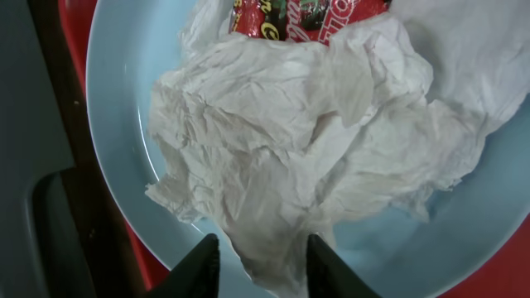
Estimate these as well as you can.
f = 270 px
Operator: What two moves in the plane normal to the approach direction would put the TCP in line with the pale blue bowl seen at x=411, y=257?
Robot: The in-plane displacement between the gripper axis and the pale blue bowl amounts to 5.8 cm right and 1.0 cm down.
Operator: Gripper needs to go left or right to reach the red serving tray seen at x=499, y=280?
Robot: The side of the gripper that the red serving tray is on is the right.
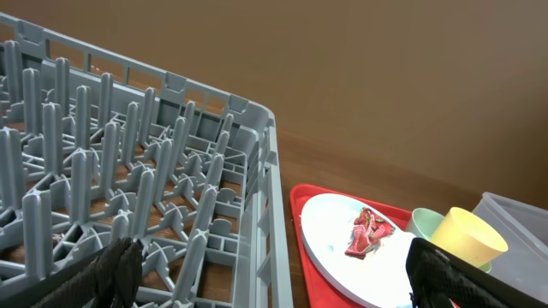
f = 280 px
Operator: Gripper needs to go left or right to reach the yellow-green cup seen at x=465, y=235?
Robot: The side of the gripper that the yellow-green cup seen at x=465, y=235 is on is the right.
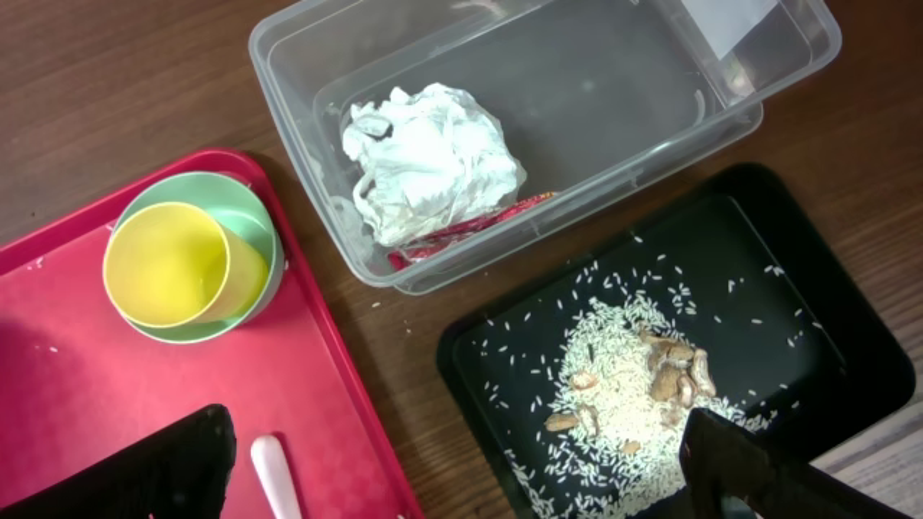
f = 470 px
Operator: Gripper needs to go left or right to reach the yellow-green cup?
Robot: The side of the gripper that the yellow-green cup is on is the left.
